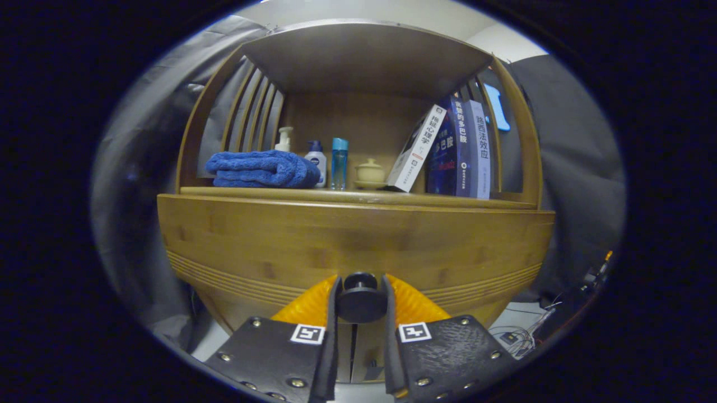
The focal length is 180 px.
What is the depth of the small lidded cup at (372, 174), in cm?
43.8
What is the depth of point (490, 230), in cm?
17.4
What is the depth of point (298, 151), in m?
0.513
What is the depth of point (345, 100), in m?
0.498
